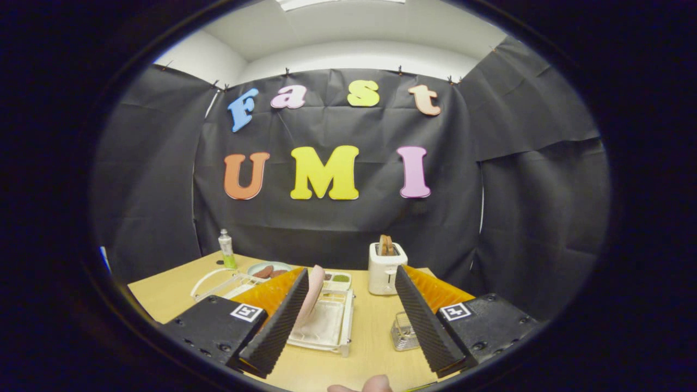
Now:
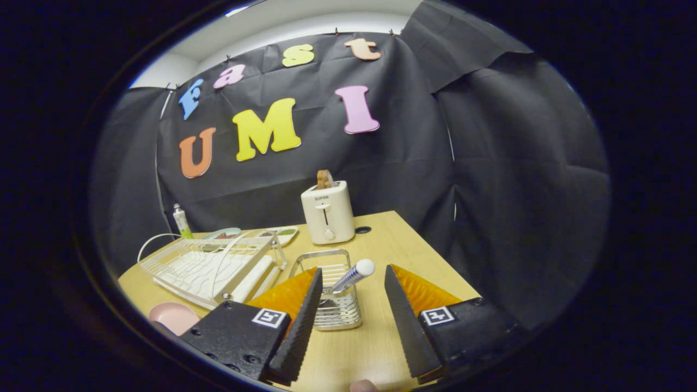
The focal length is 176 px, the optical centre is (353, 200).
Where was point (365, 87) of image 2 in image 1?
[424, 150]
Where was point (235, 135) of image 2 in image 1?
[292, 170]
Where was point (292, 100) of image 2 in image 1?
[355, 149]
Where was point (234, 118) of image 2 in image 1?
[293, 152]
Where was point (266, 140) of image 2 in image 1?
[324, 185]
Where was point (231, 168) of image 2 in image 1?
[282, 202]
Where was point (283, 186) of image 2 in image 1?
[334, 233]
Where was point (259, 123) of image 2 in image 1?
[320, 165]
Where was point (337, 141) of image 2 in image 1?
[391, 202]
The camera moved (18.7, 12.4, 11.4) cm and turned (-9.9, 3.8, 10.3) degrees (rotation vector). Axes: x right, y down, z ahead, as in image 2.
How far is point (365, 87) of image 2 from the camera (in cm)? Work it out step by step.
In image 1: (424, 150)
Lens distortion: too large to triangulate
Depth ≈ 68.4 cm
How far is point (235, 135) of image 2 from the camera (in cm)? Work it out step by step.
In image 1: (292, 170)
Lens distortion: too large to triangulate
Depth ≈ 67.8 cm
